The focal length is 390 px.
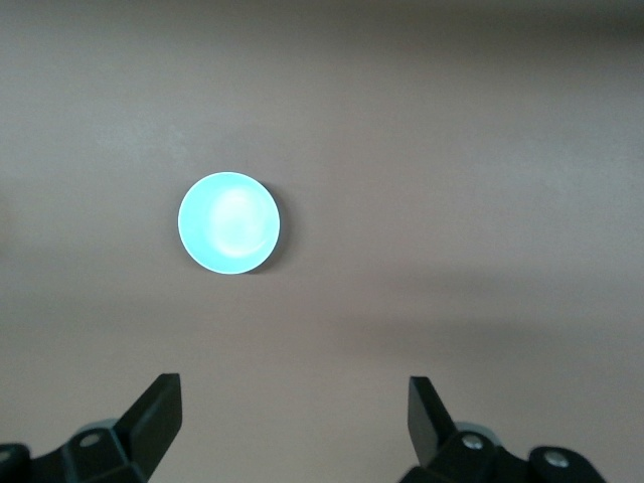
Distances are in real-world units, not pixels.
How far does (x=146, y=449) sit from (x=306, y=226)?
38.9 cm

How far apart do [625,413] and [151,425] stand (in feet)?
2.02

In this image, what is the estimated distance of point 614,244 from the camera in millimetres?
493

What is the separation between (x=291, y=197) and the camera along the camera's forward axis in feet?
1.62

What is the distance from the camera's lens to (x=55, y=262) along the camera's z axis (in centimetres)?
50.7

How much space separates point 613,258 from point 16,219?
77.3cm

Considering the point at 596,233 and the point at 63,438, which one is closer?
the point at 596,233

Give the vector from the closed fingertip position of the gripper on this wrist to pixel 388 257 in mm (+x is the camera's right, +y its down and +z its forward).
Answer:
(93, -42, 336)

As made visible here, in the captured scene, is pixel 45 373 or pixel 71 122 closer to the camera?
pixel 71 122

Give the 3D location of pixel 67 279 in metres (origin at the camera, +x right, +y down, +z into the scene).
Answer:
(-0.339, 0.048, 0.509)

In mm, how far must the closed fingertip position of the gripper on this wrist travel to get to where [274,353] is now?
364

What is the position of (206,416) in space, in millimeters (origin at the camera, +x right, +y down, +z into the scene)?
(-158, 233, 521)

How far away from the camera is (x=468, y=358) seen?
0.51m

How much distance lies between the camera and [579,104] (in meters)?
0.48

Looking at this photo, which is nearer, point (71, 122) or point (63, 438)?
point (71, 122)

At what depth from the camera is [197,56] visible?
47.9 cm

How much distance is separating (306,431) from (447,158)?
401 mm

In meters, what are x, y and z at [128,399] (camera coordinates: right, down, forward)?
(-0.266, 0.213, 0.523)

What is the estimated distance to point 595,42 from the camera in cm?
46.9

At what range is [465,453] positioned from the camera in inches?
3.97

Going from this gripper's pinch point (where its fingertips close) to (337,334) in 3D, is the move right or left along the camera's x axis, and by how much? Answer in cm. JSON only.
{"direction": "right", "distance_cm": 2.8}

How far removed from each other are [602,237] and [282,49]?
46.8 cm

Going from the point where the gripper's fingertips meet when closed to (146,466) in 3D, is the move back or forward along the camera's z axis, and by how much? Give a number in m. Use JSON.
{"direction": "back", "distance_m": 0.044}

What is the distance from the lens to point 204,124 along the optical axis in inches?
19.19

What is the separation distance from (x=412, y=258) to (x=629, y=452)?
38.8 centimetres
